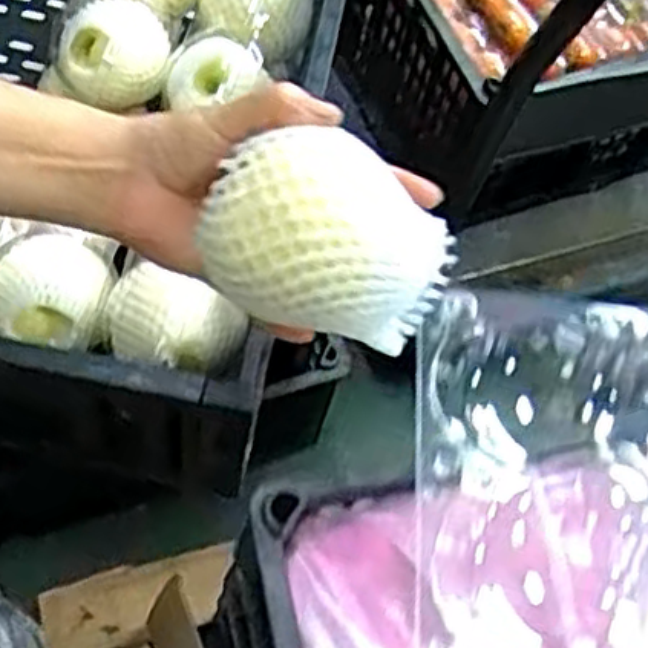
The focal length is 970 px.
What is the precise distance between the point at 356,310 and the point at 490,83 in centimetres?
65.8

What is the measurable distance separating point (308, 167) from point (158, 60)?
15.42 inches

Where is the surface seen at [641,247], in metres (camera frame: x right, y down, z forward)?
(0.398, -0.100, 1.280)

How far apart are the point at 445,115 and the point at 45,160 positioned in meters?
0.743

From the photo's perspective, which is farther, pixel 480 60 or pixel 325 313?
pixel 480 60

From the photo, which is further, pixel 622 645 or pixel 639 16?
pixel 639 16

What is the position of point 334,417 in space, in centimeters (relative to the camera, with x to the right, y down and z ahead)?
(1.0, 9.8, 106.0)

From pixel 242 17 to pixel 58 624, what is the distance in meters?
0.692

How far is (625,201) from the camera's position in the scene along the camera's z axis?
130.9 cm

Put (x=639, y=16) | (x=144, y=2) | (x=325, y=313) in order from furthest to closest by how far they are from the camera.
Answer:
(x=639, y=16) > (x=144, y=2) > (x=325, y=313)

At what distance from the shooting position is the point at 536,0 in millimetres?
1129

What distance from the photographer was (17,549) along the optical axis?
1.227 metres

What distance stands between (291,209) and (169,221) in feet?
0.247

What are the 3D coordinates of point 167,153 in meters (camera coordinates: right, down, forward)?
(-0.070, -0.077, 0.428)

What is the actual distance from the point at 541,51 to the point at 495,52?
202 mm

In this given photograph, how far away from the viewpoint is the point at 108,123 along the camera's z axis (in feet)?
1.410

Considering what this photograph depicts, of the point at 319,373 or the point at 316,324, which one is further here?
the point at 319,373

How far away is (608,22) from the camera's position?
1064 millimetres

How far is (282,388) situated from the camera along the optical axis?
41.63 inches

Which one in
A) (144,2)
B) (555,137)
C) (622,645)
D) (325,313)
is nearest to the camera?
(325,313)

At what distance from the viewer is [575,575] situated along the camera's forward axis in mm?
500

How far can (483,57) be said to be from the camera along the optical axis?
102.7 cm

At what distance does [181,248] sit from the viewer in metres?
0.443
